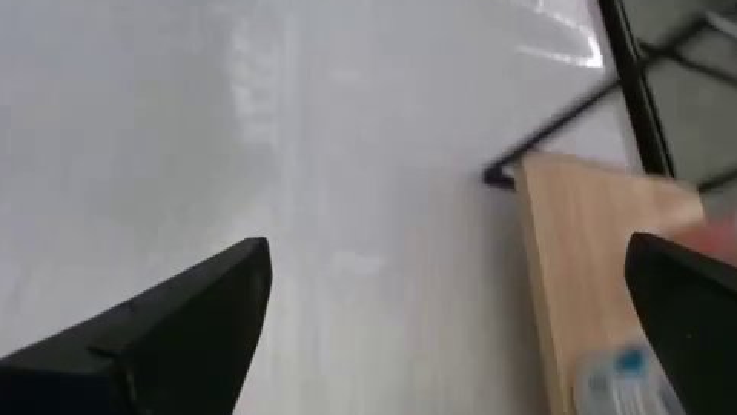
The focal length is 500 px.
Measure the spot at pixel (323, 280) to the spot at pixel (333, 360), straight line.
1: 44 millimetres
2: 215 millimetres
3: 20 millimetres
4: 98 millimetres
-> 1
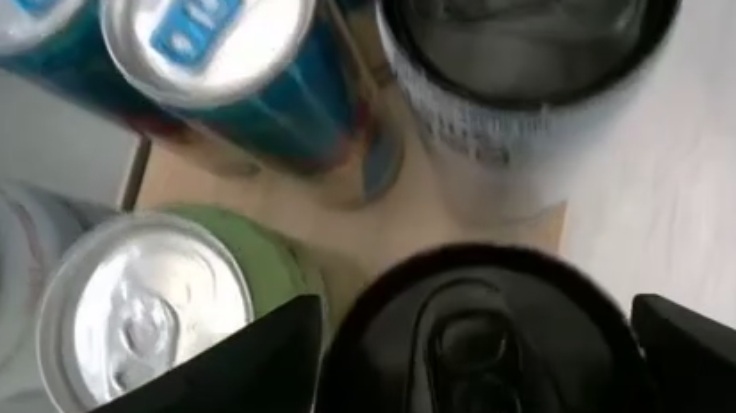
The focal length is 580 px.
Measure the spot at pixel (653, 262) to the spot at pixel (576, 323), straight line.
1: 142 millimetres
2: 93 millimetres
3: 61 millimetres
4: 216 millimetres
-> 4
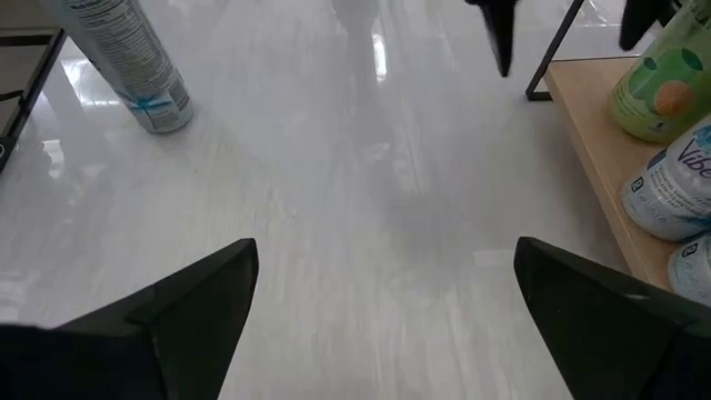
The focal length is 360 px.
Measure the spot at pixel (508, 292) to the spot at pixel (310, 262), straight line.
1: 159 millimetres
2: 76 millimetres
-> 1
